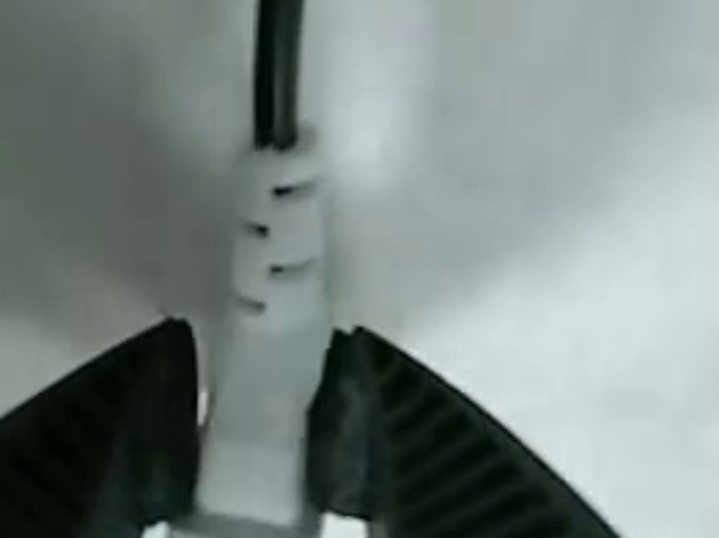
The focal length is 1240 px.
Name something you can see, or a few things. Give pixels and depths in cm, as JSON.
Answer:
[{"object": "small white two-prong plug", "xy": [264, 245], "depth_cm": 11.7}]

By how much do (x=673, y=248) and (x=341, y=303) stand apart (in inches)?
1.29

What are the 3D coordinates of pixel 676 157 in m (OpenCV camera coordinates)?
(0.029, -0.010, 0.119)

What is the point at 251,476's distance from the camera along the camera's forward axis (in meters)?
0.12

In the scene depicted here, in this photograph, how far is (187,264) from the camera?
124mm

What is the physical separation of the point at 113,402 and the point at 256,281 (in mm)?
18

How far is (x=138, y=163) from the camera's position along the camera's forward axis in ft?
0.39

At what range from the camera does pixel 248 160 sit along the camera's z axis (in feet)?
0.38

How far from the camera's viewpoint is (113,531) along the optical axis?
108 millimetres

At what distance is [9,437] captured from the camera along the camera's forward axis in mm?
108

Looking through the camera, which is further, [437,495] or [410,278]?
[410,278]

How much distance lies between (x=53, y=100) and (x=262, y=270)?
0.03m

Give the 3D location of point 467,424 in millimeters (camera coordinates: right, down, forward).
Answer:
(9, 14, 112)

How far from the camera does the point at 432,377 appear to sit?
0.386ft

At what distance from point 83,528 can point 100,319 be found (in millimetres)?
32

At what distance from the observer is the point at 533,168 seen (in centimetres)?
11.9
